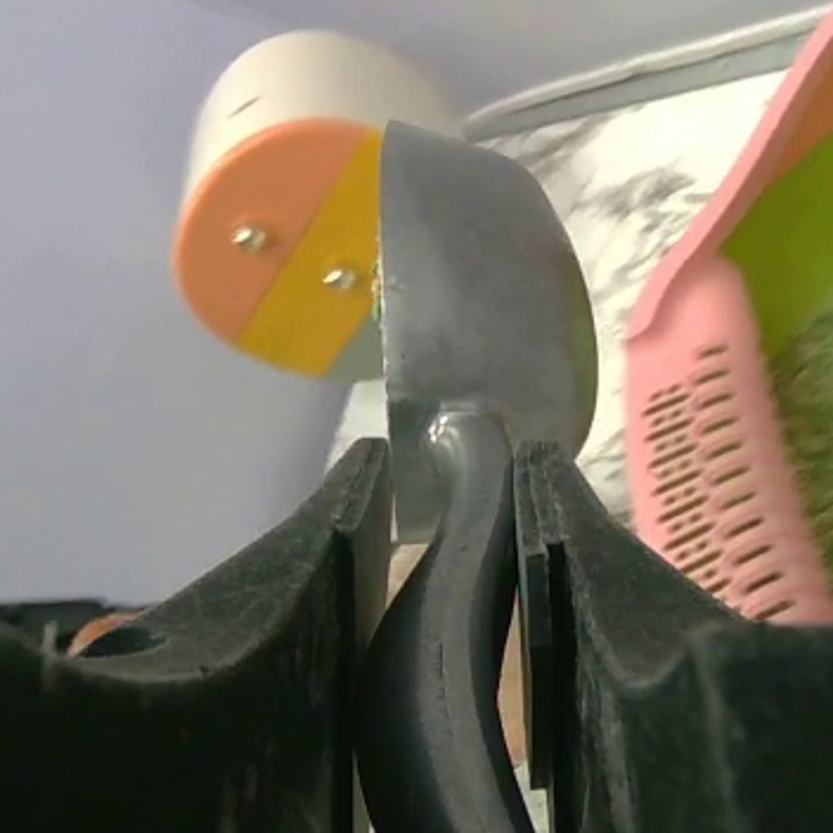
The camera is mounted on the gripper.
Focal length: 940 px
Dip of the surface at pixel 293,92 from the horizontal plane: 49 deg
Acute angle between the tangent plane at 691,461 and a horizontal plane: 9 deg
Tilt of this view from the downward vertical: 64 deg
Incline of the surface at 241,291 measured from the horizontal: 90 deg
